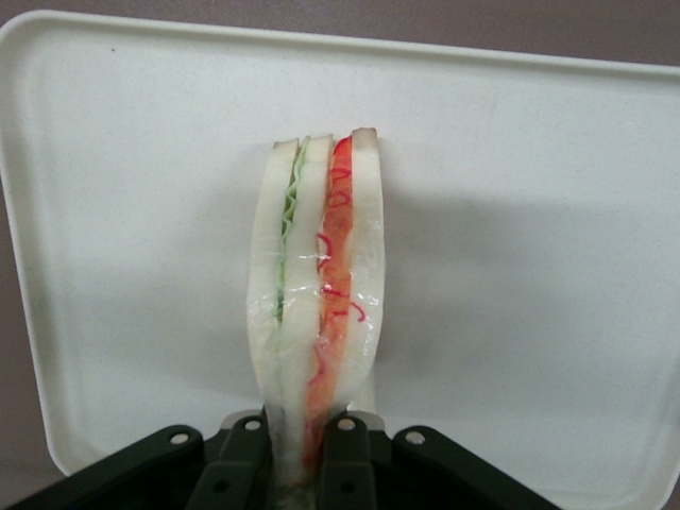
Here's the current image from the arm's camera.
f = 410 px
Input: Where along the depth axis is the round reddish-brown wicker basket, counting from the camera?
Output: I can't spot any round reddish-brown wicker basket.
